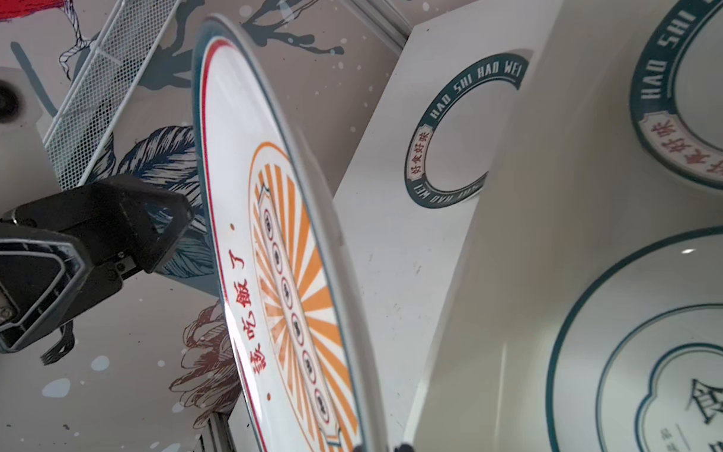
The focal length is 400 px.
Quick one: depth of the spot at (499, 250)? about 267 mm
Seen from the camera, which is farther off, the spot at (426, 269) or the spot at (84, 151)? the spot at (84, 151)
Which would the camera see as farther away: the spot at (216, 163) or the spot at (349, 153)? the spot at (349, 153)
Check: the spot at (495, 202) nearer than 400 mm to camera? yes
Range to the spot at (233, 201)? about 180 mm
